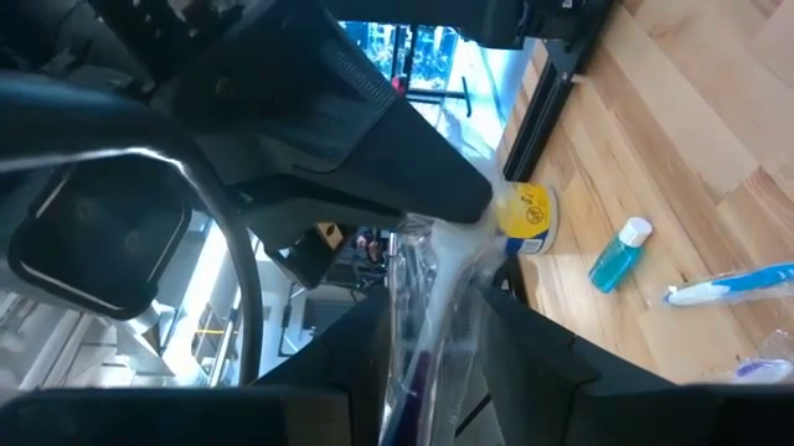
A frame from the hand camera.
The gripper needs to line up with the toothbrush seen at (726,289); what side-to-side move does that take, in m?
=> 0.225 to the right
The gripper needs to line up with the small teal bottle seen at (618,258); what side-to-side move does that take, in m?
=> 0.209 to the right
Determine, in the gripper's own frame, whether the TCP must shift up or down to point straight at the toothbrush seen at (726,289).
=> down
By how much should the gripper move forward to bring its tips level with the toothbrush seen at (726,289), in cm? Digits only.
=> 15.9
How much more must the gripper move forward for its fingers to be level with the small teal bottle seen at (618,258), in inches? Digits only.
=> 10.7
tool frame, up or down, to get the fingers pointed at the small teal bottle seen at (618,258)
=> down
